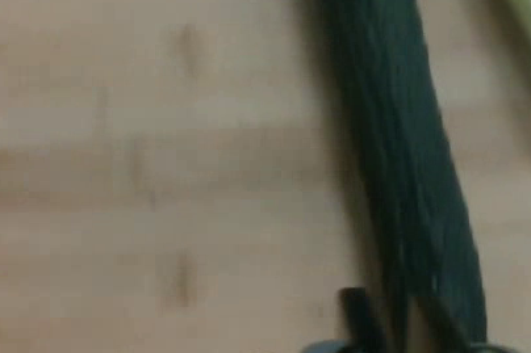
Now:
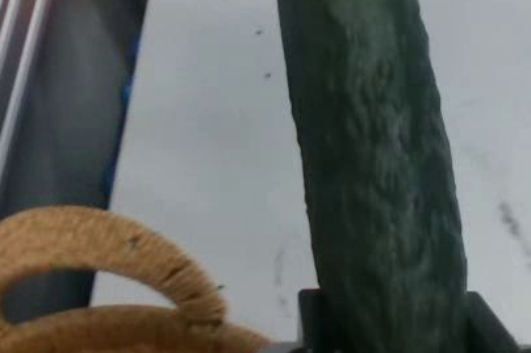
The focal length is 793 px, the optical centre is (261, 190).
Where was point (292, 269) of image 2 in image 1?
out of view
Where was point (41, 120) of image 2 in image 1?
out of view
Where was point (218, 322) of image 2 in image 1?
out of view
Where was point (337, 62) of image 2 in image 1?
moved
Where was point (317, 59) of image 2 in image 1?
moved
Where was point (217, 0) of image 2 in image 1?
out of view
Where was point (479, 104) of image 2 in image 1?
out of view
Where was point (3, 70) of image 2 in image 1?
out of view
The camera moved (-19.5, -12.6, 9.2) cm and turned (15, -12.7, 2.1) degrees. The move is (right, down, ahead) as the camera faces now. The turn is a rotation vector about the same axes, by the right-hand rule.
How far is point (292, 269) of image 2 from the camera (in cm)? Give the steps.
Match in image 1: out of view, so can't triangulate
Depth ≈ 38.0 cm
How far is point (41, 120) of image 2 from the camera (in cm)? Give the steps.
Match in image 1: out of view, so can't triangulate
Depth ≈ 65.3 cm
